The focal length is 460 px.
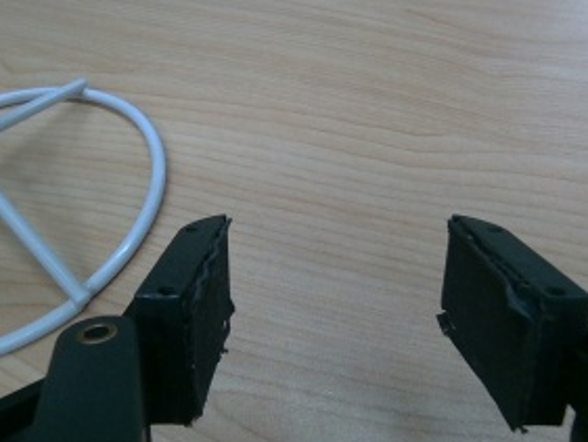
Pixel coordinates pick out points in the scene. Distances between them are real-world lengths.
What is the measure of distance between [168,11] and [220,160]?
12.8cm

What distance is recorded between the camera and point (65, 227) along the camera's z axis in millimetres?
177

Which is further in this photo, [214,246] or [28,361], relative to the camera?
[28,361]

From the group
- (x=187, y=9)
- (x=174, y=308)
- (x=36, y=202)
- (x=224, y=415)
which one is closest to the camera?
(x=174, y=308)

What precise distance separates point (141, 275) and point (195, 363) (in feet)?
0.312

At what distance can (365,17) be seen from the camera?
25.0 cm

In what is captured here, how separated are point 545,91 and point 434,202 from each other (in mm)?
89

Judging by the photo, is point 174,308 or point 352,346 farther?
point 352,346

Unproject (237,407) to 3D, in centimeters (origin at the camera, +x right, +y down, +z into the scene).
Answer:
(-1.7, 5.5, 13.5)

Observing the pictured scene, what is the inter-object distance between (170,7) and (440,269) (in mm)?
219

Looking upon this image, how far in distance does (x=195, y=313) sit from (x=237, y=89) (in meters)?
0.166

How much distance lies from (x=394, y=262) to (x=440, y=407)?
0.049 meters

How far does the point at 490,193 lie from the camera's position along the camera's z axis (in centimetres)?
17.5

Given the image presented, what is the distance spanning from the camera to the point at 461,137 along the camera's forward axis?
0.633 ft

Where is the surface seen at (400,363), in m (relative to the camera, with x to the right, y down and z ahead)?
(0.033, 0.044, 0.139)

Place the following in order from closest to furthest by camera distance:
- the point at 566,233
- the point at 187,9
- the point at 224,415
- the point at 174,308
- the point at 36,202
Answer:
the point at 174,308
the point at 224,415
the point at 566,233
the point at 36,202
the point at 187,9

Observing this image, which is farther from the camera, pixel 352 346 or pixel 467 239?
pixel 352 346

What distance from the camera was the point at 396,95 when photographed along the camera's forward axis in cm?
21.1

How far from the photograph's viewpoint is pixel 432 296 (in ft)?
0.497

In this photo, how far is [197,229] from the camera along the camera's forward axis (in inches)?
3.68

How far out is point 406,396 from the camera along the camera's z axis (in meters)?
0.134

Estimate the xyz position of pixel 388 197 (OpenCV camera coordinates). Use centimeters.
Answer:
(3.7, -0.9, 17.6)

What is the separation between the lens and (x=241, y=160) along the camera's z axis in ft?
0.632
